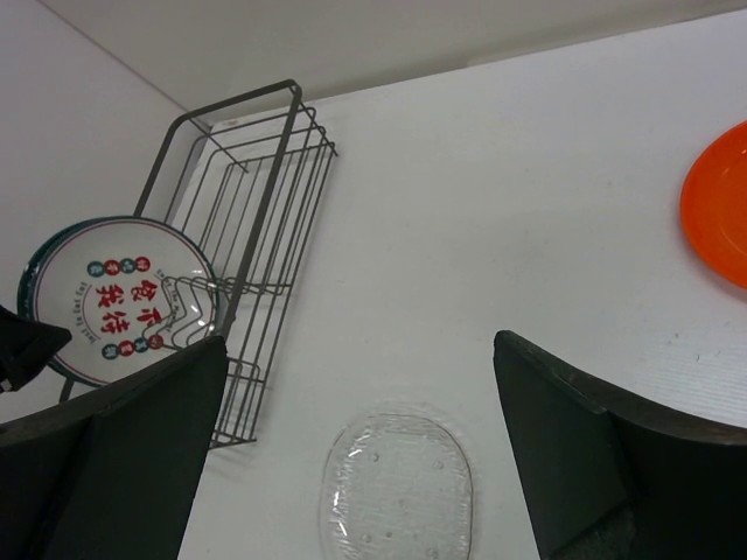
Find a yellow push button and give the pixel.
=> I'd need a view that shows the yellow push button, and this one doesn't.
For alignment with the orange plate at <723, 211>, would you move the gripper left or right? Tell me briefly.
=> Relative to the gripper, the orange plate at <723, 211> is on the right.
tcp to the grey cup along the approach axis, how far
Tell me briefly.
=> I can't answer that: there isn't a grey cup in the photo.
